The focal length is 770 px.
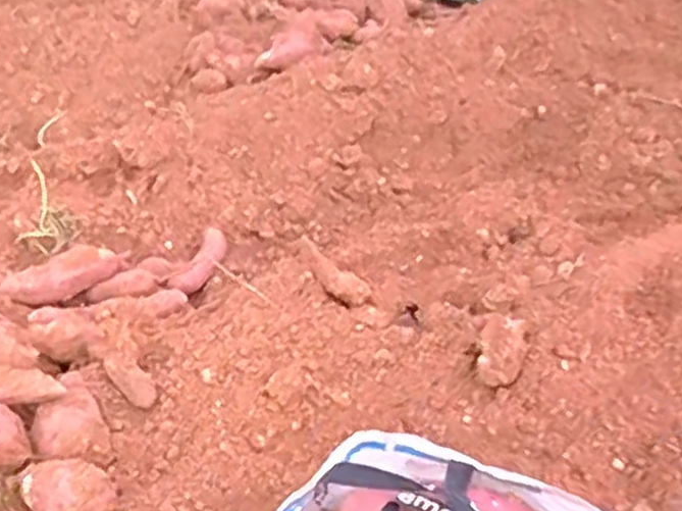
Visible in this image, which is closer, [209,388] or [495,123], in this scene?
[209,388]

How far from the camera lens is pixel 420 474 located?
2.795ft

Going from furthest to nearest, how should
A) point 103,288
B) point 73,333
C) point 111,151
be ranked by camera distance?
1. point 111,151
2. point 103,288
3. point 73,333

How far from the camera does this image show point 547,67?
6.650ft

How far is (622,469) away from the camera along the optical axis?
1135 millimetres

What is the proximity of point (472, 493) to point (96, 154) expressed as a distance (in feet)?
3.558

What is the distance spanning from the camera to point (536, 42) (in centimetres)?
203.7

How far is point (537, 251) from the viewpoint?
136.8cm

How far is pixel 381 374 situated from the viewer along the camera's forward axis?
1124 millimetres

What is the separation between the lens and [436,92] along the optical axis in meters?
1.848

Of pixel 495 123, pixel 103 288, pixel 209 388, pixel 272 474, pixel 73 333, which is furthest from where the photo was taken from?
pixel 495 123

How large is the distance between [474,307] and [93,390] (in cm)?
58.2

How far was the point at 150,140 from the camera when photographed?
5.035ft

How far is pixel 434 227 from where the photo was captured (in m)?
1.410

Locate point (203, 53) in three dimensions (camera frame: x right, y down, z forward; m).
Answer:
(-0.349, -0.493, 1.987)

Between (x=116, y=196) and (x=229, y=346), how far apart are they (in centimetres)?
51.7

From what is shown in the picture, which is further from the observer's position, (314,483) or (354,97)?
(354,97)

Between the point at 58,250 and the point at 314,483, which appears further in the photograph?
the point at 58,250

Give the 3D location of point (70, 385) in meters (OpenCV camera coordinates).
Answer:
(-0.400, 0.192, 1.096)

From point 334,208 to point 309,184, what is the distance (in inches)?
2.95

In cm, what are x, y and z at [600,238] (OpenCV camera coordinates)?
(45.7, -2.3, 141.6)

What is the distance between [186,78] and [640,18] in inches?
46.58

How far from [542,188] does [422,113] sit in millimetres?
397
